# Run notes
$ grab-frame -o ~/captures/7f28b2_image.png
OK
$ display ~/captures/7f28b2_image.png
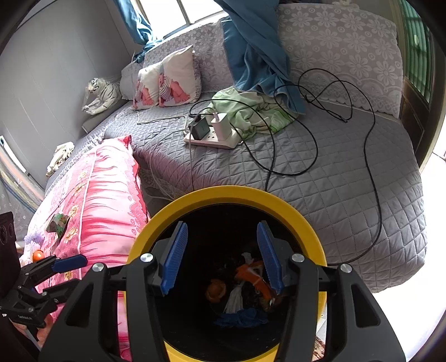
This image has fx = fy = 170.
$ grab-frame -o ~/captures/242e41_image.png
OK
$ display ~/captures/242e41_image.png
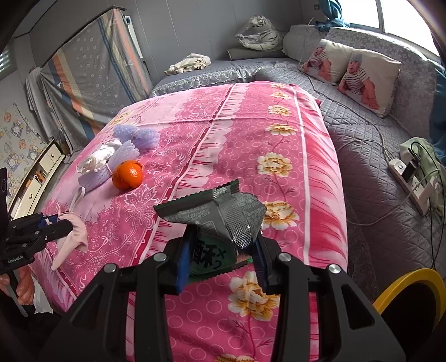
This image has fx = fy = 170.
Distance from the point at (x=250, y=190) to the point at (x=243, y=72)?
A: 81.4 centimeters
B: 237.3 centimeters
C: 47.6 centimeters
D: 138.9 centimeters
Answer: D: 138.9 centimeters
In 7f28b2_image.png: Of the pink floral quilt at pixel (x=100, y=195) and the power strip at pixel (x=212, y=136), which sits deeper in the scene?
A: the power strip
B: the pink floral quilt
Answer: A: the power strip
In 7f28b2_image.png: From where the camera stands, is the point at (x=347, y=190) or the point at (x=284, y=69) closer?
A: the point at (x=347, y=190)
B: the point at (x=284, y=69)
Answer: A: the point at (x=347, y=190)
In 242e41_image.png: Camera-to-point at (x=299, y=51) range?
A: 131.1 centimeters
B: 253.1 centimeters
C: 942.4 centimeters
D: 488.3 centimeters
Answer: A: 131.1 centimeters
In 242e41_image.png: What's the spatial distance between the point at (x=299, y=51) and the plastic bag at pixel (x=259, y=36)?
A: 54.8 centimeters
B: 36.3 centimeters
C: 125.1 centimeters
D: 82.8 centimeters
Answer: A: 54.8 centimeters
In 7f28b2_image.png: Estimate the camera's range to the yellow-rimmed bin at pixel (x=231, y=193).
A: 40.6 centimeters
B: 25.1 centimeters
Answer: B: 25.1 centimeters
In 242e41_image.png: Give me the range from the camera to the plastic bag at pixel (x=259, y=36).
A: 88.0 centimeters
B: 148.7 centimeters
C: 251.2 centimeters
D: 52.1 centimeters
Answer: B: 148.7 centimeters
